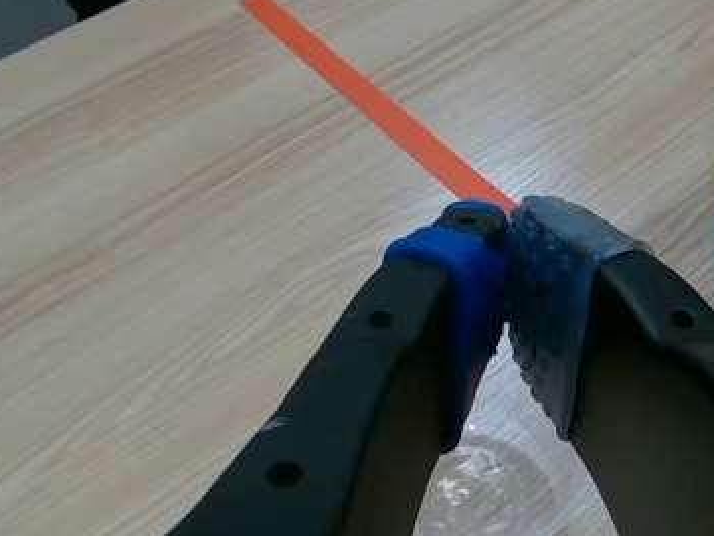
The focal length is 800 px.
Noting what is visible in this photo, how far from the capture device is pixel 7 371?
16.11 inches

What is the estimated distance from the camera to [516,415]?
0.349m

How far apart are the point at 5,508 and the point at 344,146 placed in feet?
0.806

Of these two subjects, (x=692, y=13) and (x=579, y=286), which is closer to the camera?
(x=579, y=286)

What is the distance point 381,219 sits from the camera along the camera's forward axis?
0.428 m

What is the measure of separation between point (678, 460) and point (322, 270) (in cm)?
35.5

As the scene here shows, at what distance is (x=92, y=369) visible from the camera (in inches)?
15.81

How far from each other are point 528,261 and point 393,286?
15 millimetres

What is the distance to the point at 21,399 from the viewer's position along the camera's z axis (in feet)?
1.307

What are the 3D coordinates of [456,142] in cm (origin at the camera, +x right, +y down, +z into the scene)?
(5.7, -7.3, 45.3)

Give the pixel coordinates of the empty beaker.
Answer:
[490,488]

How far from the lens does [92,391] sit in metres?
0.394

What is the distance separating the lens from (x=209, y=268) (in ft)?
1.401

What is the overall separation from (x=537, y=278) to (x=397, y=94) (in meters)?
0.421

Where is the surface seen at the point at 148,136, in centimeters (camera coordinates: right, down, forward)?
(-12.6, -8.1, 49.7)

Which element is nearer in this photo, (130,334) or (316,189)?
(130,334)

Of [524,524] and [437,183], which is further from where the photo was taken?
[437,183]

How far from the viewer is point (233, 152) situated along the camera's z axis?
477 millimetres
